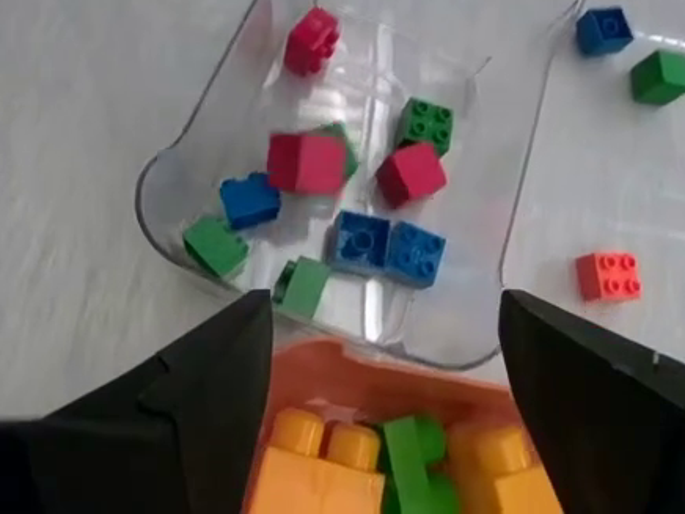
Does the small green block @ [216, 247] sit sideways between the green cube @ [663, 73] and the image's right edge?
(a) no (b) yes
a
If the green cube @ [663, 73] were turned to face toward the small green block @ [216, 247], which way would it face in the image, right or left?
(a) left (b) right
a
